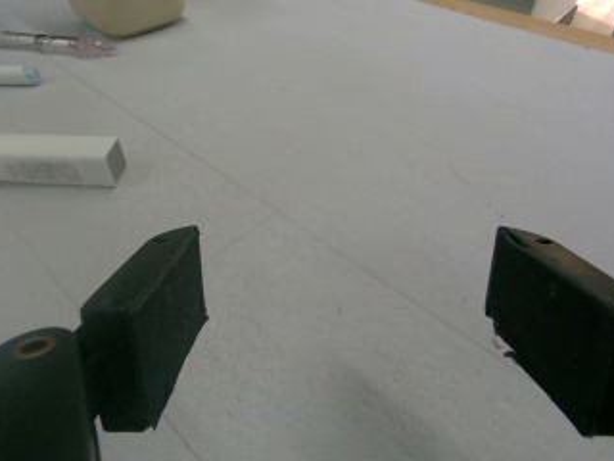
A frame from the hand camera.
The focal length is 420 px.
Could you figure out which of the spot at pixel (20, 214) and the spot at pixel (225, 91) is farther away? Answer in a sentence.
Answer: The spot at pixel (225, 91) is further.
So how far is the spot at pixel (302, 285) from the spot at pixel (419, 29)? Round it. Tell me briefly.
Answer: Roughly 28 cm in a straight line.
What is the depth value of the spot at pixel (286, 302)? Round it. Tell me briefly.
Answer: 17 cm from the camera.
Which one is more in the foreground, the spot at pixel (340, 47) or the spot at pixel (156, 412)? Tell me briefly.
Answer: Should be the spot at pixel (156, 412).
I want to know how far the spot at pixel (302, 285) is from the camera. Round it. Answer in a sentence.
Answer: I'd estimate 17 cm.
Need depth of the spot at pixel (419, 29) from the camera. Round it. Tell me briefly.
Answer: Around 35 cm.
